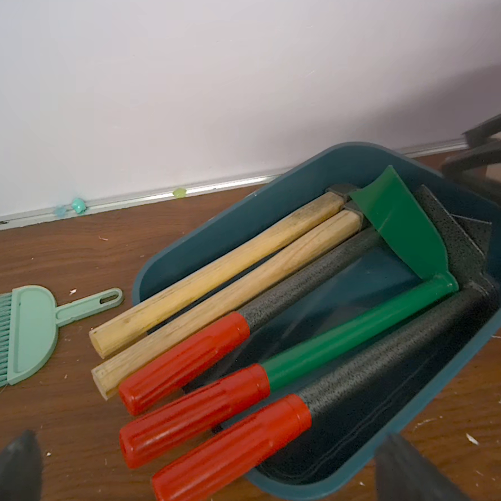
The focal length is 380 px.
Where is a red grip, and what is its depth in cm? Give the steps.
Pixel: (264, 432)
Endpoints: (157, 500), (306, 405)
Size in the image = √((306 - 157)² + (500 - 405)²) = 177 px
Actual size ≈ 10.8 cm
Distance = focal length × actual size / size in the image = 380 × 10.8 / 177 = 23.2 cm
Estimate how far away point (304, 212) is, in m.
0.444
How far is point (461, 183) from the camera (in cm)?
28.1
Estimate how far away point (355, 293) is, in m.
0.416
